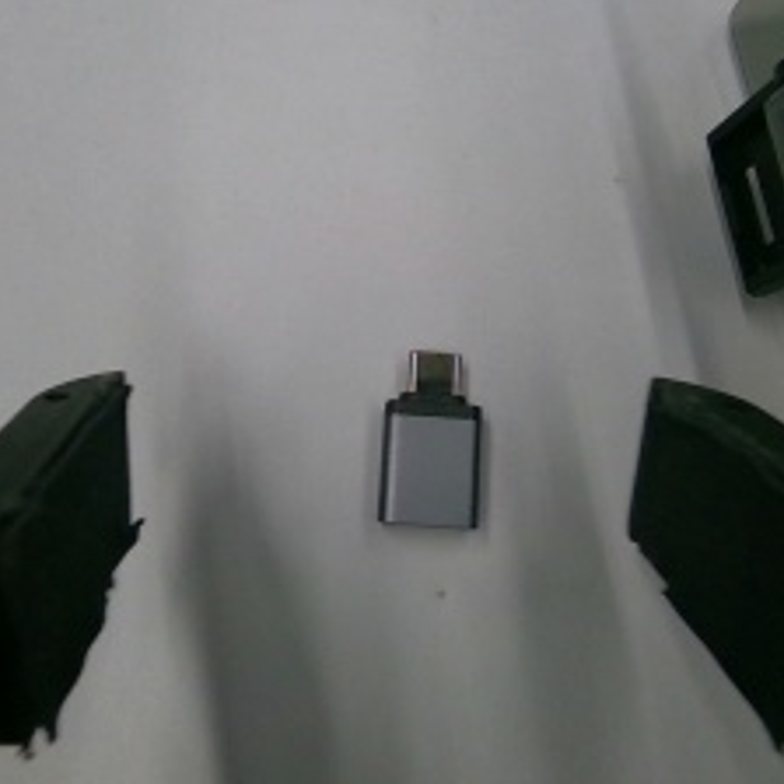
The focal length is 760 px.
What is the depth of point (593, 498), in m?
0.116
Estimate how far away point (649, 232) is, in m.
0.125
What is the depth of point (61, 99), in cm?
13.5
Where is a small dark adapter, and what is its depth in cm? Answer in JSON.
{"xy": [435, 425], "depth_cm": 11.4}
